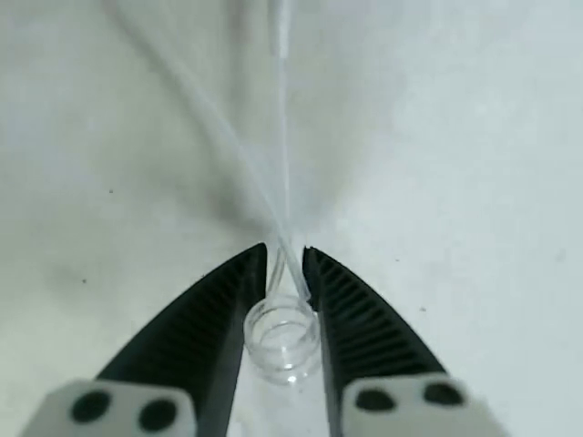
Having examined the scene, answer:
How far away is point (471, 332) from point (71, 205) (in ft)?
0.491

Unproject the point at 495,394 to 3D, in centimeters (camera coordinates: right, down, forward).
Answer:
(8.4, 7.5, 17.6)

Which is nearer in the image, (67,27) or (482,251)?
(67,27)

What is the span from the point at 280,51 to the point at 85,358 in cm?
12.4

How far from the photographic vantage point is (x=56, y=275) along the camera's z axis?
132 millimetres

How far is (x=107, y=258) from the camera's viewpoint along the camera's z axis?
13.2cm

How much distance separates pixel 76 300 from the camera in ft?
0.450

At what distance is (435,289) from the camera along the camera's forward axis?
154 millimetres

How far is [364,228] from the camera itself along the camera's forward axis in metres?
0.142

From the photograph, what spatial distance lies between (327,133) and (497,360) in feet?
0.388

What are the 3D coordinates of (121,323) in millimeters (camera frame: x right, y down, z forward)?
(-61, 36, 143)

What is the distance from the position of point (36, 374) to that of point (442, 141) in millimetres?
161

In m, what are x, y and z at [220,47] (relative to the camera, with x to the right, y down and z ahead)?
(-0.021, -0.047, 0.113)

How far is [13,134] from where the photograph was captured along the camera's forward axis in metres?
0.115

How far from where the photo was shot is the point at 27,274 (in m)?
0.131

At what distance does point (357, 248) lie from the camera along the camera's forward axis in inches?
5.69

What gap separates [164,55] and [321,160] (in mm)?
54

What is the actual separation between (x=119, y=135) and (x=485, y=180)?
11.5cm

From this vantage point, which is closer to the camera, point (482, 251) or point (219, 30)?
point (219, 30)

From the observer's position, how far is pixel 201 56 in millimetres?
114
